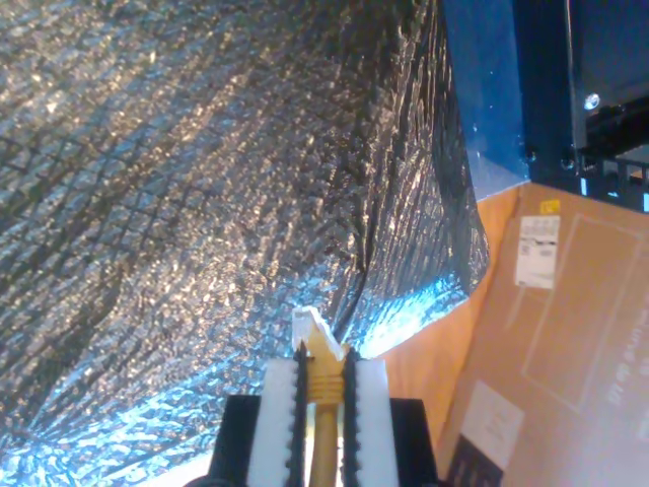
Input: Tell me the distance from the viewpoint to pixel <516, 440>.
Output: Approx. 192 centimeters.
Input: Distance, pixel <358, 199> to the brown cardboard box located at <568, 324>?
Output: Approx. 157 centimeters.
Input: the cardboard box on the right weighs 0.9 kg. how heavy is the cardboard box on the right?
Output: it weighs 0.9 kg.
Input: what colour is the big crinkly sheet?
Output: it's a shiny silver colour.
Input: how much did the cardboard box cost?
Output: i can't tell what the box cost from a photo.
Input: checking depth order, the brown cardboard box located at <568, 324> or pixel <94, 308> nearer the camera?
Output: Pixel <94, 308>.
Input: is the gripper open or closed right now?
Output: it looks closed around a tan object between its fingers.
